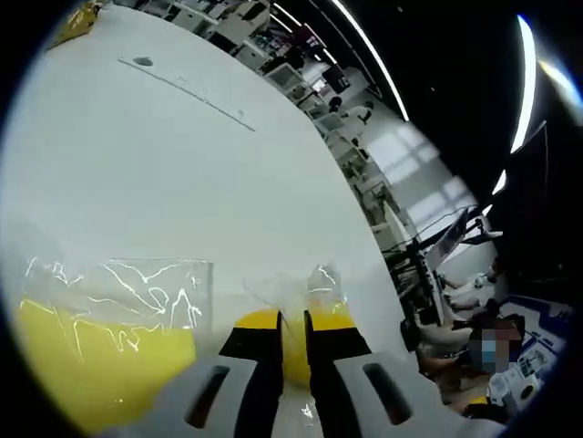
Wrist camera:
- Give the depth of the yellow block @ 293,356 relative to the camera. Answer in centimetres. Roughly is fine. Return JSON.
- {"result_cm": 12}
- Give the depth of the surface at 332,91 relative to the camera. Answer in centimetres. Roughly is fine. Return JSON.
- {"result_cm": 299}
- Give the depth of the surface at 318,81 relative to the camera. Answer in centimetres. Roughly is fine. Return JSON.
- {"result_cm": 278}
